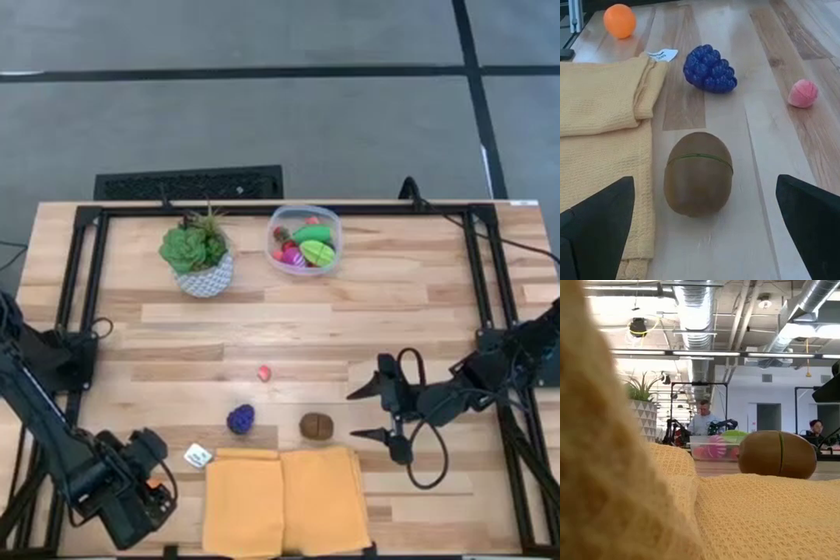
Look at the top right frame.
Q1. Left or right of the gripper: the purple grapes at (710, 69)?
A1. right

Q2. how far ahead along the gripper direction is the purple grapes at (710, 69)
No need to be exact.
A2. ~8 in

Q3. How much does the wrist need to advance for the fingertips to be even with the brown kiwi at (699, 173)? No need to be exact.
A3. ~2 in

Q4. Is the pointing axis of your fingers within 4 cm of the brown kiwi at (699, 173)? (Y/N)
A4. Y

